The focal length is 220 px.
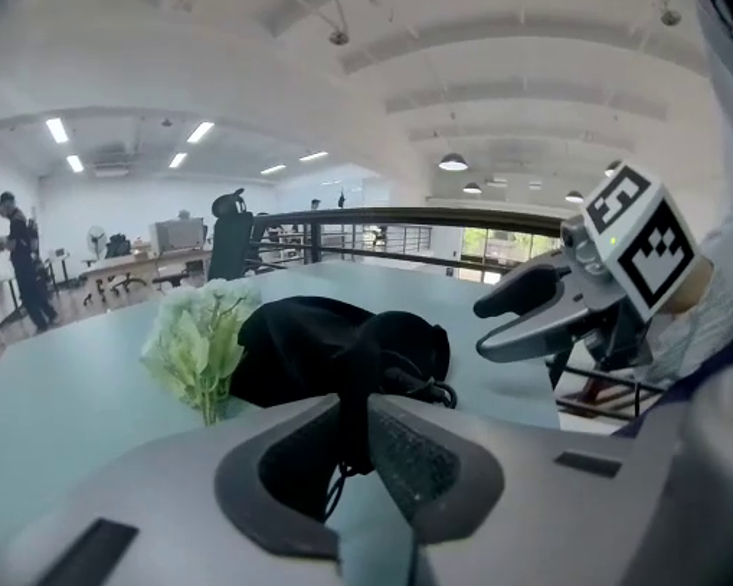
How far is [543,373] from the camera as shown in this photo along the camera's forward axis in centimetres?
25.1

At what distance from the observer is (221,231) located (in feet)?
3.89

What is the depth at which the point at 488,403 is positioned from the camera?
20.8cm

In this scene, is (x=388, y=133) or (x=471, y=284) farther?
(x=388, y=133)

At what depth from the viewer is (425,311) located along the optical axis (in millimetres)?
456

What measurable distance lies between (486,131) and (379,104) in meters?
2.48

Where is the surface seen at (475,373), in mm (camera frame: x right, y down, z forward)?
(144, 105, 260)

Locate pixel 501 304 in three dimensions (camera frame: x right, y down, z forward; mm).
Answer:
(152, 13, 223)

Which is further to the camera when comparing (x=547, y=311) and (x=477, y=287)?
(x=477, y=287)

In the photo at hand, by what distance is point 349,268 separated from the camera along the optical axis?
2.810 feet

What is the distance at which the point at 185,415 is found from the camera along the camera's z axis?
6.15 inches

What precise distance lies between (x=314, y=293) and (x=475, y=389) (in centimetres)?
42.2

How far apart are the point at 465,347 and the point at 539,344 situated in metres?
0.18

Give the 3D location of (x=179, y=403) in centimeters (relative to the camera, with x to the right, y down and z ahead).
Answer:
(-19.4, 11.7, 16.6)

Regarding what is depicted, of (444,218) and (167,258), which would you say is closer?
(444,218)

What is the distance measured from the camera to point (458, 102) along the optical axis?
129.80 inches

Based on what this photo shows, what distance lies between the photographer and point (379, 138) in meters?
3.98

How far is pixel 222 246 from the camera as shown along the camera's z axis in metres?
1.16

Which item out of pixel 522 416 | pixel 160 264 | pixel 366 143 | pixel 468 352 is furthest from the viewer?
pixel 366 143

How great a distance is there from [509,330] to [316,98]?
12.680ft

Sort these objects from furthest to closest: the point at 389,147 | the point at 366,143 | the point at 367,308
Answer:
the point at 389,147 > the point at 366,143 > the point at 367,308

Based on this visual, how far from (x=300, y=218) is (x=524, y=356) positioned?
1.42 meters

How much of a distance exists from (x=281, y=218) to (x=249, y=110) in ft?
5.82
